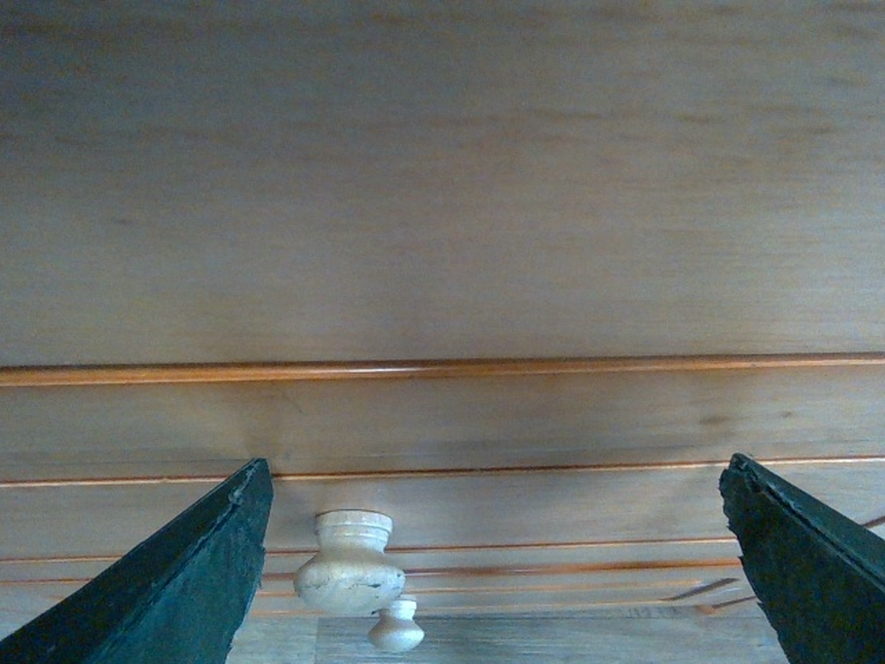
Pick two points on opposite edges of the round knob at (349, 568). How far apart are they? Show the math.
Physical size ≈ 2.1 cm
Edges: (349, 511), (349, 614)
Apparent size = 614 - 511 = 103 px
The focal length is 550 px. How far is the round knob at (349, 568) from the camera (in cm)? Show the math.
Depth = focal length * physical size / apparent size = 550 * 2.1 / 103 = 11.2 cm
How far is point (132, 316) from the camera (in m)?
0.06
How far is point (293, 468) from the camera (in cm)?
10.2
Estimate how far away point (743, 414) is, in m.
0.09
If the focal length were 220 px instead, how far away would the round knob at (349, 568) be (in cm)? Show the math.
Depth = focal length * physical size / apparent size = 220 * 2.1 / 103 = 4.5 cm
